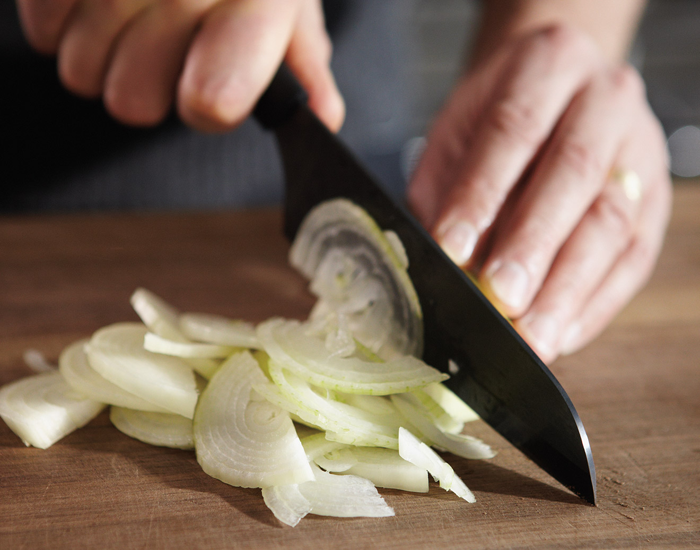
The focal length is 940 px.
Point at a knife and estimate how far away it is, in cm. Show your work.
Pixel: (439, 295)
Opposite edges: (267, 89), (593, 502)
Apparent size = sqrt((593 - 267)**2 + (502 - 89)**2) = 526 px
Physical size ~ 17.3 cm
Distance from the camera = focal length * physical size / apparent size = 940 * 17.3 / 526 = 30.9 cm
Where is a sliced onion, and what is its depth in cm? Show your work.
Pixel: (340, 368)
Opposite edges: (260, 341), (445, 378)
Apparent size = sqrt((445 - 260)**2 + (378 - 341)**2) = 189 px
Physical size ~ 5.9 cm
Distance from the camera = focal length * physical size / apparent size = 940 * 5.9 / 189 = 29.3 cm
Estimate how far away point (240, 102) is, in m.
0.367
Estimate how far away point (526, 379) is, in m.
0.290
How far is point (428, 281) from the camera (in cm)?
31.7
